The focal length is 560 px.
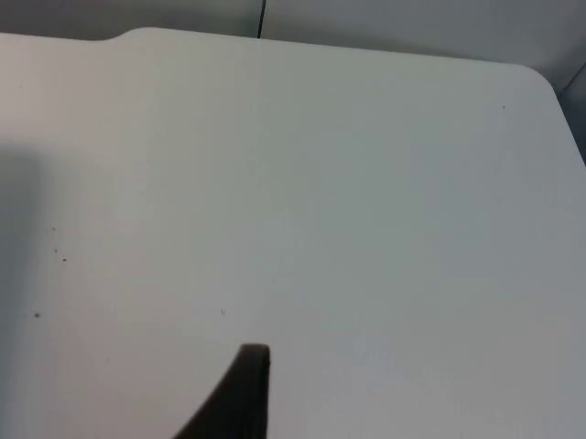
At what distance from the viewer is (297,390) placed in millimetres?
417

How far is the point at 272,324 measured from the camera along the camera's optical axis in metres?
0.443

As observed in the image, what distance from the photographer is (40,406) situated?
0.381 metres

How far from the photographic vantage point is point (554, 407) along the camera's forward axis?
1.467 feet

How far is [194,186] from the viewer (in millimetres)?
504

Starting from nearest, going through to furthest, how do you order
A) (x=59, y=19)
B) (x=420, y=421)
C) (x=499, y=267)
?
(x=420, y=421) → (x=499, y=267) → (x=59, y=19)

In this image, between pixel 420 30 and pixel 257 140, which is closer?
pixel 257 140

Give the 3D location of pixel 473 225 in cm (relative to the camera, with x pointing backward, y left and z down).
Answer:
(-53.7, -17.4, -1.0)

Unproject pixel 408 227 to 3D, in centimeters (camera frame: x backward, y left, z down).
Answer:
(-52.1, -10.9, -0.8)

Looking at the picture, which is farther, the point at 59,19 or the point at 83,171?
the point at 59,19

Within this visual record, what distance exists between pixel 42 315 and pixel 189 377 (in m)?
0.118

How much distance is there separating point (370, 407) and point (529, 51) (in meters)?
0.501

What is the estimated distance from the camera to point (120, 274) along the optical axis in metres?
0.444

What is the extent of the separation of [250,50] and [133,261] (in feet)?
0.948

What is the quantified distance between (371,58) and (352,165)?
16.6 centimetres

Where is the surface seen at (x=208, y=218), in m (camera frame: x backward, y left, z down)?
(-0.487, 0.073, -0.015)

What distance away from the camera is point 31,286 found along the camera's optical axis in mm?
426

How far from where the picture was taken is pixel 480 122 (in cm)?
61.9

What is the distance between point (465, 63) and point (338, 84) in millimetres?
172

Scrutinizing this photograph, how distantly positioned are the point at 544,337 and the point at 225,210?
11.65 inches

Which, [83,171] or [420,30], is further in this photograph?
[420,30]

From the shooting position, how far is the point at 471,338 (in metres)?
0.468

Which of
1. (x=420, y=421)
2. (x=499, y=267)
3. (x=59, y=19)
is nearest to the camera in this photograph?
(x=420, y=421)
